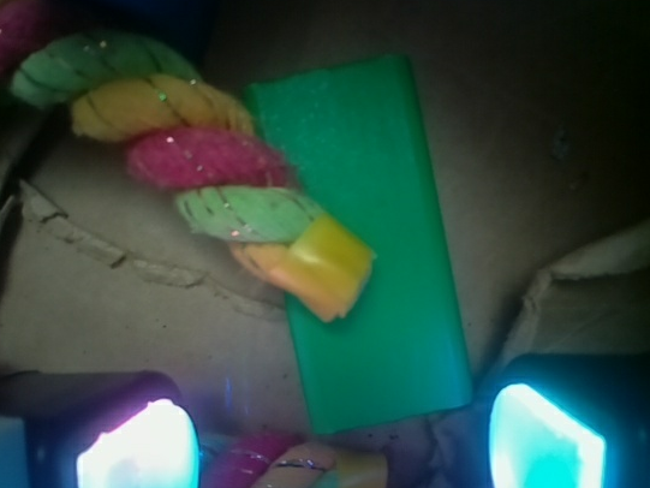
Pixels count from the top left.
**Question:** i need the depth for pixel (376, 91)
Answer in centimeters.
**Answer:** approx. 6.5 centimeters

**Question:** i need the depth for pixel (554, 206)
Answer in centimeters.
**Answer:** approx. 7.8 centimeters

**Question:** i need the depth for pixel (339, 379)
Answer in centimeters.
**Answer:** approx. 6.4 centimeters

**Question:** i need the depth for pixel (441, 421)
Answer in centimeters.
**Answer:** approx. 7.5 centimeters

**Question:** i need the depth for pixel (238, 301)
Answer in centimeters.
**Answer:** approx. 8.1 centimeters

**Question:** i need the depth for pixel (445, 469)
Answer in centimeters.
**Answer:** approx. 7.6 centimeters

